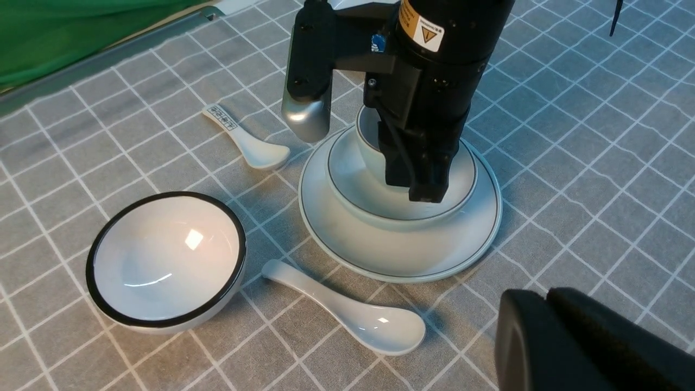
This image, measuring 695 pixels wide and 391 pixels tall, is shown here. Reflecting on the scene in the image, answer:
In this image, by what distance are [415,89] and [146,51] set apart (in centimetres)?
40.6

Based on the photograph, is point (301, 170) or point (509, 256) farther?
point (301, 170)

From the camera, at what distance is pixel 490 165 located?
1.596ft

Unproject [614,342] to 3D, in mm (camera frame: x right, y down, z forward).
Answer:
(49, 26, 91)

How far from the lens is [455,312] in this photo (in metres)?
0.397

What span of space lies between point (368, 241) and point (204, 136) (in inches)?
8.06

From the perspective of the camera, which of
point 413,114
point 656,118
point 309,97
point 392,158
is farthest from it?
point 656,118

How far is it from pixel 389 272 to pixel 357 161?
0.104m

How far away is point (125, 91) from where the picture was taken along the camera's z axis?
0.531m

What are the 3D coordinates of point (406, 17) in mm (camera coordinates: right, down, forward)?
(31, -100, 266)

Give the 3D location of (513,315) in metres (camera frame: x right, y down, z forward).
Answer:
(0.035, 0.024, 0.106)

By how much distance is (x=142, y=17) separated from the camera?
1.899 ft

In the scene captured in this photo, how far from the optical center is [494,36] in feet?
0.882

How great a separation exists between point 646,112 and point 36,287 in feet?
2.018

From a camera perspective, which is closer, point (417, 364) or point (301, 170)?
point (417, 364)

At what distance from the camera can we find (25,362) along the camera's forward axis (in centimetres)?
36.7

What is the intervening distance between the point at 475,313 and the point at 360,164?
15.9cm

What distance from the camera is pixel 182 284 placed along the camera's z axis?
0.377 m

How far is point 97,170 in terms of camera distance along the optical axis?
0.470 meters

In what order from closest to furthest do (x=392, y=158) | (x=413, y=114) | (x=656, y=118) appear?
(x=413, y=114)
(x=392, y=158)
(x=656, y=118)

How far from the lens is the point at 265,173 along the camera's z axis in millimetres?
473

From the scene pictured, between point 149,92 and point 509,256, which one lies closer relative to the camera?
point 509,256

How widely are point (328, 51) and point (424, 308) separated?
22.1 centimetres
